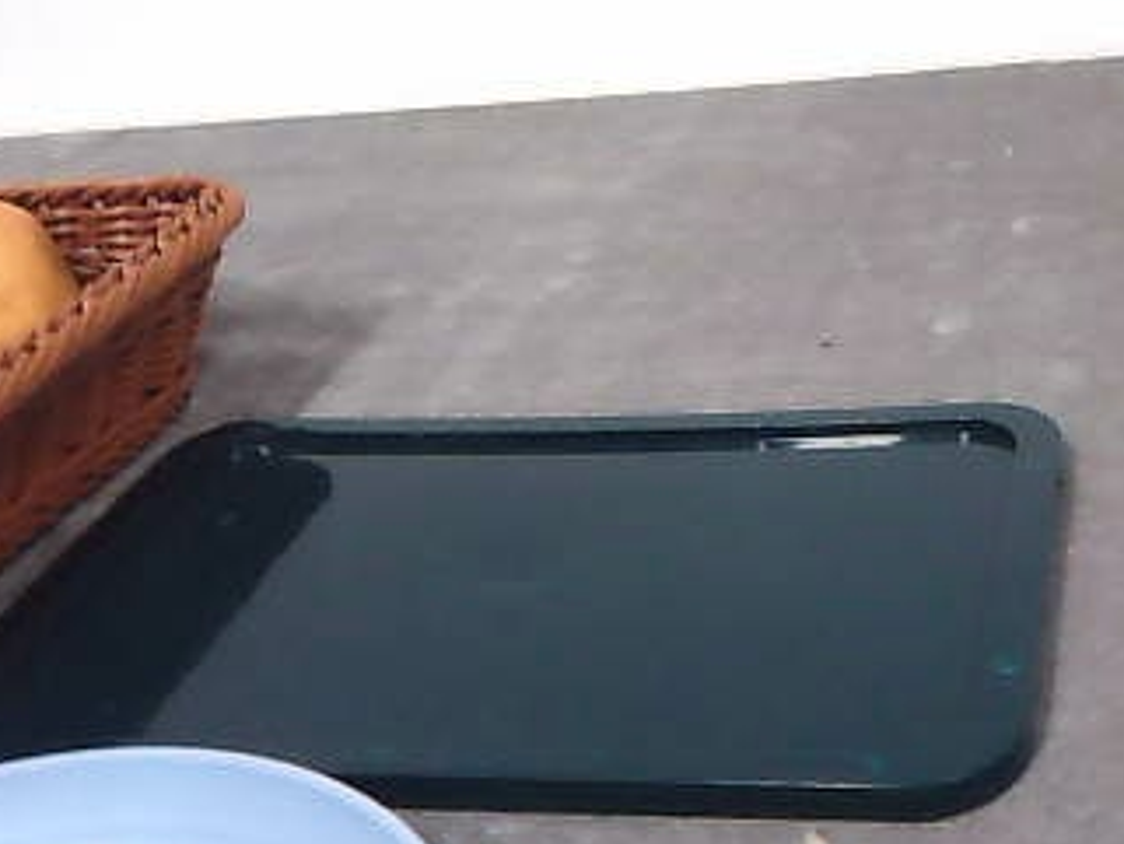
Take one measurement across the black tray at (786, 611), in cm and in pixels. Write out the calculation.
Real size: about 26.8 cm
Edges: (12, 611), (1052, 611)
Apparent size = 1052 - 12 = 1040 px
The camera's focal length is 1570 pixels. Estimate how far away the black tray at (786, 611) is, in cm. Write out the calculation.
Depth = focal length * real size / apparent size = 1570 * 26.8 / 1040 = 40.5 cm
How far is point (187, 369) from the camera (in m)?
0.51
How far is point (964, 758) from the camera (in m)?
0.32
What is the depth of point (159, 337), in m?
0.48
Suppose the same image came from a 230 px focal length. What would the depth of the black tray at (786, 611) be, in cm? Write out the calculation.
Depth = focal length * real size / apparent size = 230 * 26.8 / 1040 = 5.9 cm
